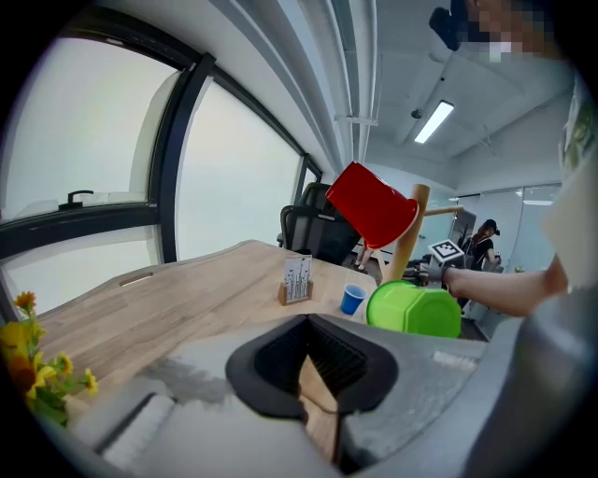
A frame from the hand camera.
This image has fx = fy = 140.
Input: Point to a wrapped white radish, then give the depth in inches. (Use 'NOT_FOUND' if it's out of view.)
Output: NOT_FOUND
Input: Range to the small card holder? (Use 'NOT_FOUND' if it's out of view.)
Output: Relative to the camera, the small card holder sits at a depth of 16.3 inches.
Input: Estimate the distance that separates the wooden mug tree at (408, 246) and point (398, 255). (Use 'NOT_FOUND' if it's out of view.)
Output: The direct distance between the wooden mug tree at (408, 246) and point (398, 255) works out to 0.6 inches.
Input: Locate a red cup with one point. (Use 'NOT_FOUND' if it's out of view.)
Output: (372, 203)
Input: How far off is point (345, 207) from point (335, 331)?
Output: The distance separating point (335, 331) and point (345, 207) is roughly 4.2 inches.
